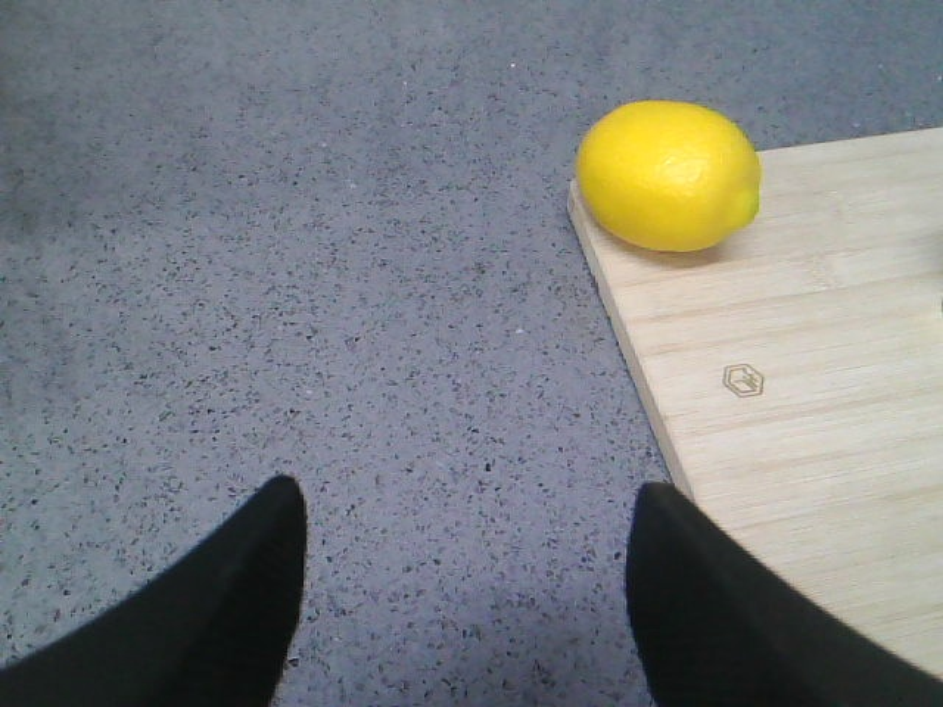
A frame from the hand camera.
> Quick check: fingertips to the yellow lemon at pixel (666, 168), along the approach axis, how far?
21.2 centimeters
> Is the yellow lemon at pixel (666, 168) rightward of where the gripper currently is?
yes
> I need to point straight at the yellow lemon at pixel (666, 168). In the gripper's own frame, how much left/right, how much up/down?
right by 8.5 centimeters, up by 2.6 centimeters
